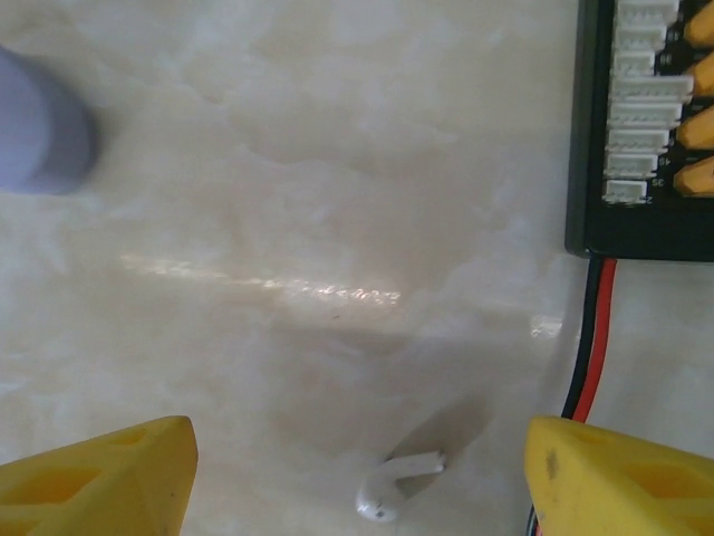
> With depth held fixed, what translation aligns the gripper with the white earbud at pixel 391,494, in cm? Return JSON. Use signs: + is right and up.
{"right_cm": 1.1, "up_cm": -6.2}
> What distance lies between the black connector board at pixel 647,123 and the tips of the gripper, in cm? Return JSON.
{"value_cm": 11.3}
> How much reach is still needed along the approach axis to get level with the white earbud at pixel 391,494, in cm? Return JSON.
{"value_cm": 3.4}
